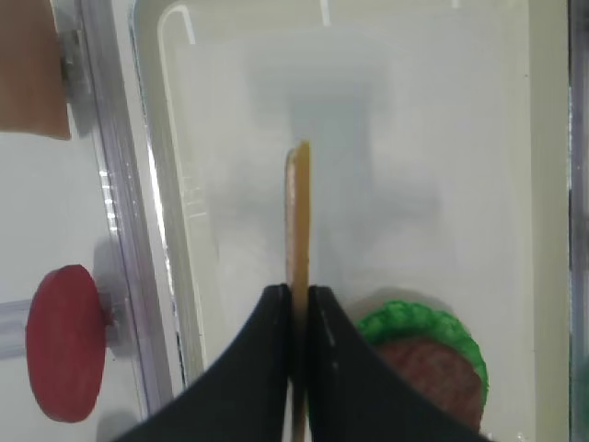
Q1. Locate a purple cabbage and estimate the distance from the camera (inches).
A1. I don't see the purple cabbage anywhere in the frame.

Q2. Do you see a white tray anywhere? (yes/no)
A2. yes

